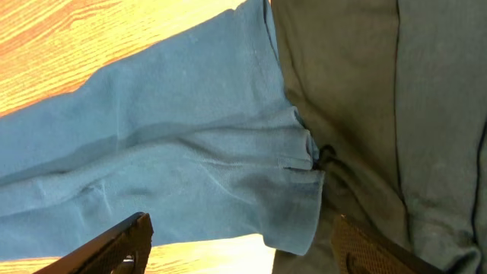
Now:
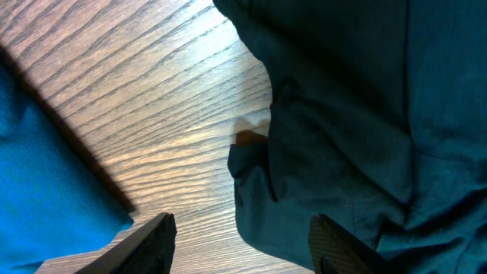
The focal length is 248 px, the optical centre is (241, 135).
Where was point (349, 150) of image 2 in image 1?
[360, 206]
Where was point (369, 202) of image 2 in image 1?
hidden
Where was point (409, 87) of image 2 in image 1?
[401, 167]
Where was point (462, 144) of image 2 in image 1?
[442, 213]
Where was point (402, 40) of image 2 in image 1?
[394, 136]
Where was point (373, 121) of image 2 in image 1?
[377, 187]
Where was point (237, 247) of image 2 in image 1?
out of view
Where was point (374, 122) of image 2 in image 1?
[378, 188]
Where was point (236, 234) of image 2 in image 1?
out of view
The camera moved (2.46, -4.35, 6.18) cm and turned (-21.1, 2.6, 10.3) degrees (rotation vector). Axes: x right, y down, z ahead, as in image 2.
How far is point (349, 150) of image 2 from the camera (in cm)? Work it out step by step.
Match in image 1: (360, 206)
Lens distortion: small
With the camera's turn undone = (360, 206) rotated by (21.1, -2.6, -10.3) degrees = (346, 92)
Shift in y = 92 - 150 = -58 px
Pixels from centre = 92 - 135 = -43 px
Depth = (focal length * move down - pixels from centre * move ahead) / shift = (248 * (-4.35) - (-43) * 6.18) / (-58) = (-1078.8 - (-265.74)) / (-58) = -813.06 / (-58) = 14.0 cm
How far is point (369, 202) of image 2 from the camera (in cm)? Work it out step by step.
Match in image 1: hidden, so can't triangulate
Depth ≈ 16.1 cm
